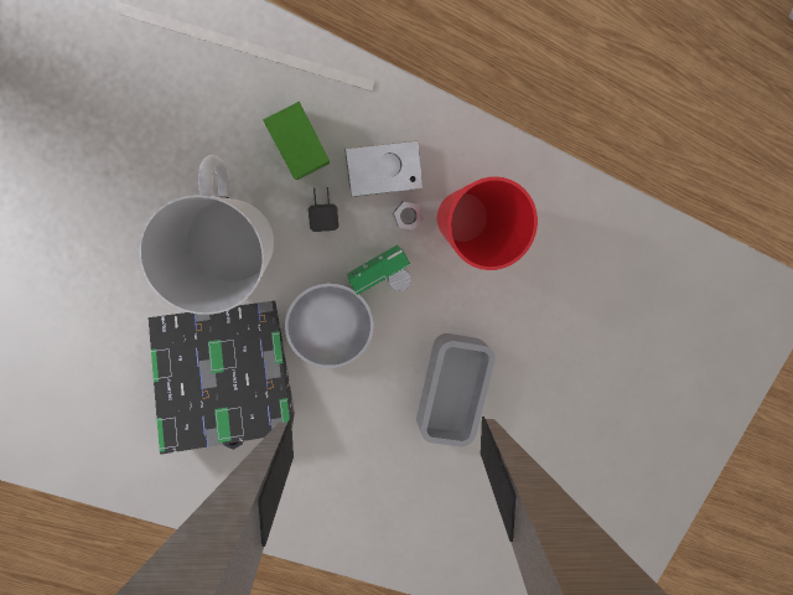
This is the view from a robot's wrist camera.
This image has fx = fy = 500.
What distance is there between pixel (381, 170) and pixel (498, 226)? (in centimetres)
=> 13 cm.
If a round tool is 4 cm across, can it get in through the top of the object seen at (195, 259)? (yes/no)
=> Yes.
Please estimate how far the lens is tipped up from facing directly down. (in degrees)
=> 14 deg.
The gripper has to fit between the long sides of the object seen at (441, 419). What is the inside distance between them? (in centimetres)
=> 5 cm.
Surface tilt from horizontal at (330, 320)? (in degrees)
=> 0 deg.
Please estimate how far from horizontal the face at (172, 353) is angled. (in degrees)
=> 21 deg.
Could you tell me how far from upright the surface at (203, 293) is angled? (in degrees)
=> 2 deg.
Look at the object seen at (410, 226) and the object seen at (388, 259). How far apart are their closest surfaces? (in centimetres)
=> 2 cm.
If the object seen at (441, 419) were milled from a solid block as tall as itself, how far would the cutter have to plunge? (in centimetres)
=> 2 cm.
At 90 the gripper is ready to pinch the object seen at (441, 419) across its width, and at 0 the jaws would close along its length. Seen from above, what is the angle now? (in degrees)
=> 78 deg.
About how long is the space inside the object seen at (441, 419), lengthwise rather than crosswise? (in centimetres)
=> 10 cm.
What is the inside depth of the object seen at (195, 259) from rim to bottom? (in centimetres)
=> 11 cm.
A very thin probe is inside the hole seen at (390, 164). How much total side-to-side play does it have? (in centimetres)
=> 2 cm.
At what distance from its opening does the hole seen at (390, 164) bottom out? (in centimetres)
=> 1 cm.
